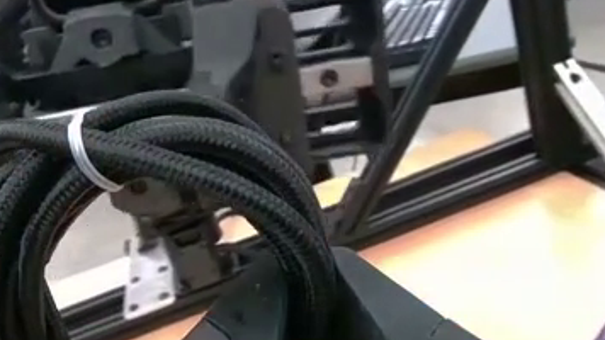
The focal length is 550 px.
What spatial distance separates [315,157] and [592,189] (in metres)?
0.40

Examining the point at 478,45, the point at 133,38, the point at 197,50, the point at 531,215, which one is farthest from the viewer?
the point at 478,45

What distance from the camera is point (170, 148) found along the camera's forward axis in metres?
0.09

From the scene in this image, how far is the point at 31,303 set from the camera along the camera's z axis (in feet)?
0.30

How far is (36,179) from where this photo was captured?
0.290 ft

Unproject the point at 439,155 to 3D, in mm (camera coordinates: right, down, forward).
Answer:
(153, -16, 641)

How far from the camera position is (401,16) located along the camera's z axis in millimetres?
961

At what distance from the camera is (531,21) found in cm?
49.8

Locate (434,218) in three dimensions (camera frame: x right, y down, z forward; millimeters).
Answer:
(122, 46, 527)

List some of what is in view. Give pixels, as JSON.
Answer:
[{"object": "white tie", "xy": [80, 148]}]

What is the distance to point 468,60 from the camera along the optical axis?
0.73 metres

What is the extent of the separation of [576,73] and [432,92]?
13.0cm

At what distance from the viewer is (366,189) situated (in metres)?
0.51

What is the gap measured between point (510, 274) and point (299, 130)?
317 millimetres

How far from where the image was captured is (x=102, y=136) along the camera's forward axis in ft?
0.28

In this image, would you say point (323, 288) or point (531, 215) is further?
point (531, 215)

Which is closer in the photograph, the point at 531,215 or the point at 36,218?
the point at 36,218

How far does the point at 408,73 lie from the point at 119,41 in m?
0.61
